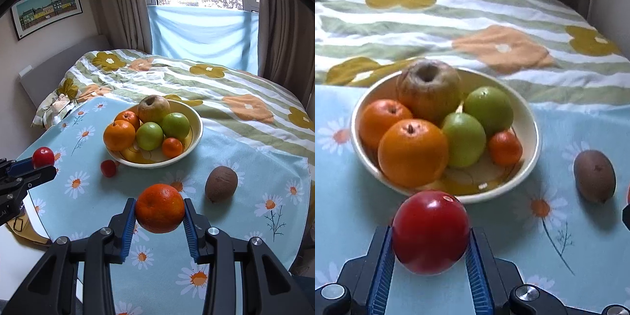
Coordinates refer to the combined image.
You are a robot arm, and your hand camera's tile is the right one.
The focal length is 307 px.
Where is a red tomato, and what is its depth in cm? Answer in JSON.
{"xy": [431, 231], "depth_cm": 10.3}
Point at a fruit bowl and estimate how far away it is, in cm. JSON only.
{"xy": [532, 138], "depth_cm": 31.5}
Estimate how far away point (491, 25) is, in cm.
91.2
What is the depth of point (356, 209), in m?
0.282
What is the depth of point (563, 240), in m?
0.268
